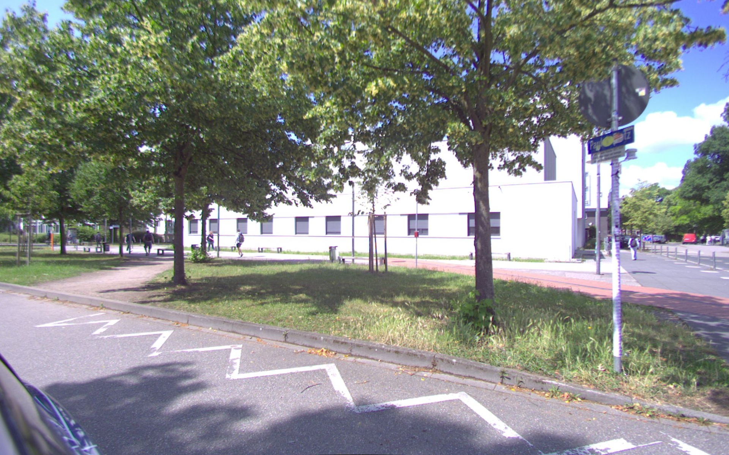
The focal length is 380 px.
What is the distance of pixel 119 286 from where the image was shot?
9.84m

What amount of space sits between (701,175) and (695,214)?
2390cm

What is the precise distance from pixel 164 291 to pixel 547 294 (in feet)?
27.5

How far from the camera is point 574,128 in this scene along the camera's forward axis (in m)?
5.64

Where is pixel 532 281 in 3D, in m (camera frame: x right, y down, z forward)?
(4.21, 1.31, 9.18)

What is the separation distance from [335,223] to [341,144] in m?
22.5

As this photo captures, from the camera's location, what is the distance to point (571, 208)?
70.1 ft

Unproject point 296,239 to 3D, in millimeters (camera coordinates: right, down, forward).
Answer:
(-5212, 1100, 31710)

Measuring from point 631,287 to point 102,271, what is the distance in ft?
57.3

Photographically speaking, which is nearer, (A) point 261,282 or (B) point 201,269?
(A) point 261,282

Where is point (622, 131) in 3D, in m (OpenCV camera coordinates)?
(2.30, -0.80, 3.31)

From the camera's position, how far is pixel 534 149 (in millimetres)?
4570

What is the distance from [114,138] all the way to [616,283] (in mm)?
13206

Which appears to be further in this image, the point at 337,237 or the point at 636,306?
the point at 337,237

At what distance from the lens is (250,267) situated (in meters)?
16.2

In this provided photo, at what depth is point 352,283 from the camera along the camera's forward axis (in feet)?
33.5

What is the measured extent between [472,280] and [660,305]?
4.71 m

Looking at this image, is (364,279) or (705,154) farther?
(705,154)

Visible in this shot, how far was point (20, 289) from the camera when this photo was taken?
9.10 meters

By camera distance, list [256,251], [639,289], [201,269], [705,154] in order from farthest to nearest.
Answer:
[705,154] → [256,251] → [201,269] → [639,289]

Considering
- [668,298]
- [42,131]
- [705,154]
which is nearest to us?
[42,131]

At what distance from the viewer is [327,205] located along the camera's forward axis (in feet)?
35.8

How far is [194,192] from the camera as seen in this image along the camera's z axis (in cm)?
1104
